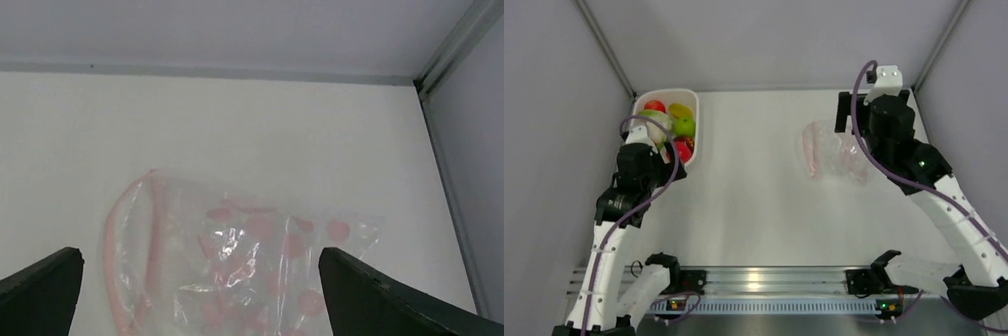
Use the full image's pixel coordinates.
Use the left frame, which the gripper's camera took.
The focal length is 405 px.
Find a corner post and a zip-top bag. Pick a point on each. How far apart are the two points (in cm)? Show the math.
Corner post: at (477, 13), depth ≈ 55.2 cm
Zip-top bag: at (236, 274), depth ≈ 51.1 cm
Gap in the image plane ≈ 49.0 cm
Depth gap = 55.2 − 51.1 = 4.1 cm
Distance = √(gap in the image plane² + depth gap²) = √(49.0² + 4.1²) = 49.2 cm
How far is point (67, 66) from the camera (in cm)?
64.7
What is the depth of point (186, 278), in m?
0.51
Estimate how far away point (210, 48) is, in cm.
62.5
